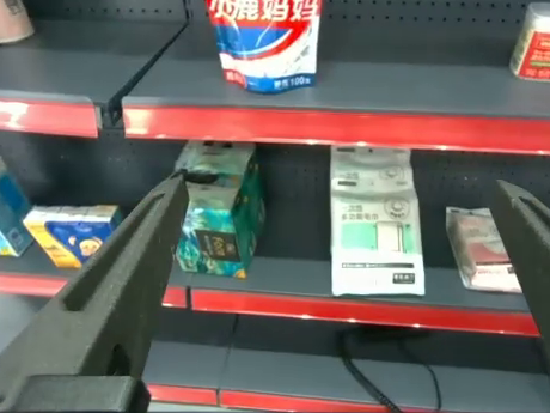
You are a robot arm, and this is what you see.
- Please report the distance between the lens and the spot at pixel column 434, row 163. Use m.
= 0.861
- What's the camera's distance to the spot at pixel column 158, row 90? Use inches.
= 20.7
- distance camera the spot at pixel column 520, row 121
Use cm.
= 42.5
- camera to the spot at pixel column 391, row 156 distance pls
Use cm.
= 80.8
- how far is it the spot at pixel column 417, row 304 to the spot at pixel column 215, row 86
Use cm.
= 50.7
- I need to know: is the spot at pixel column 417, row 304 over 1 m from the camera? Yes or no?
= No
